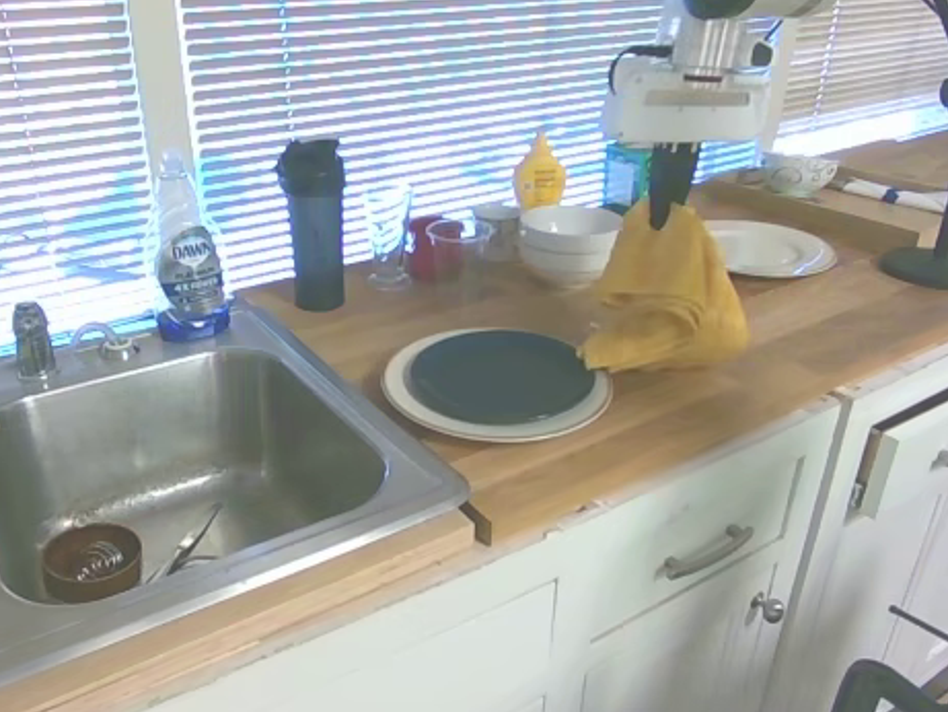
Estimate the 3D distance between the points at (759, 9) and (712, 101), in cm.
15.9
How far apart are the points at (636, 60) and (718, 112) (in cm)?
11.9
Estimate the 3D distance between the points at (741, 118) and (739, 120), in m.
0.003
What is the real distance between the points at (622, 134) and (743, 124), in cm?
15.8
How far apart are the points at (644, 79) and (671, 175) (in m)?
0.121
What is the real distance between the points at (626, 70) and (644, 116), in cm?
5.1
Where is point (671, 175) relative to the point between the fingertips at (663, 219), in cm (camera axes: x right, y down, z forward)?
-0.3, -4.3, -3.3
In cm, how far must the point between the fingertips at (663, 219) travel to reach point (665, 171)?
6.2
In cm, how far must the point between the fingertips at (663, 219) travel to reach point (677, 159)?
7.2
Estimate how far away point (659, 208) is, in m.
0.924
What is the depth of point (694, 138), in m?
0.897
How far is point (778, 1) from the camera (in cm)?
72.0
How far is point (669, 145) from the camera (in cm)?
88.6
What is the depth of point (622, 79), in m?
0.839
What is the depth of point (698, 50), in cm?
82.5
